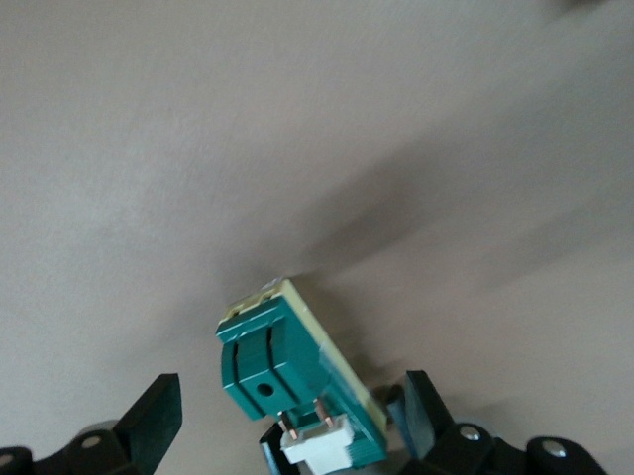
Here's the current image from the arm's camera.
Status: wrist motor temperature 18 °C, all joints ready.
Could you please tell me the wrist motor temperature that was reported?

18 °C

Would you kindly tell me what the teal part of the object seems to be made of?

It seems to be made of moulded plastic.

Tell me the distance from the camera to the point at <266, 362>. I need it in cm.

About 18.4 centimetres.

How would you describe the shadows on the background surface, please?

Soft and blurred

From where this photo was taken, how far away is the spot at pixel <325, 400>? I need it in cm.

20.4 centimetres.

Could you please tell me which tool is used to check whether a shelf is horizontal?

A spirit level

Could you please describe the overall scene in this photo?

A teal component with a cream-coloured edge, a white part and two copper-coloured prongs sits near the bottom of the view, by a black gripper finger. Another black finger is visible to the left. Behind them is a plain, pale grey surface with soft shadows.

